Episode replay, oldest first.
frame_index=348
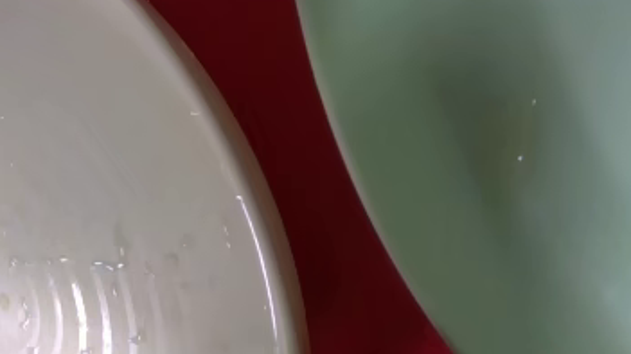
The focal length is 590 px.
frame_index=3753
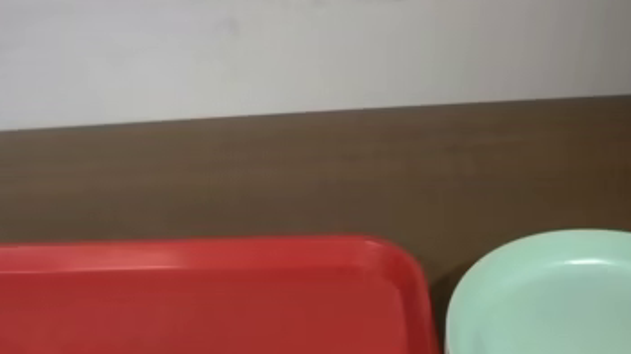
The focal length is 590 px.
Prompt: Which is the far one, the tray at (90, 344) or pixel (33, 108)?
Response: pixel (33, 108)

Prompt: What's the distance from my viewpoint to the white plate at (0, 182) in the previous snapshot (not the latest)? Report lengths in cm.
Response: 13.3 cm

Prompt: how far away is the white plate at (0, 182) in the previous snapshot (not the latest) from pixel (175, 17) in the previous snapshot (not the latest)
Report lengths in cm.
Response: 6.1 cm

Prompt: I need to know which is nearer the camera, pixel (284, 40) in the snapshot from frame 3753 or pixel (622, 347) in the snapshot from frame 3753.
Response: pixel (622, 347) in the snapshot from frame 3753

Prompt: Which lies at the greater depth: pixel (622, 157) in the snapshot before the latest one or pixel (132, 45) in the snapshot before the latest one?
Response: pixel (132, 45) in the snapshot before the latest one

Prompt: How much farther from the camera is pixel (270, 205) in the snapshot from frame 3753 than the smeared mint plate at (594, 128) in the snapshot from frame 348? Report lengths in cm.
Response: 38.2 cm

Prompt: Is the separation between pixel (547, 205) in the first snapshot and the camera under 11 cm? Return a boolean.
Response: true

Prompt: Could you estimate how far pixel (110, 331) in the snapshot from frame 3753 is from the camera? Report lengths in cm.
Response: 34.3 cm

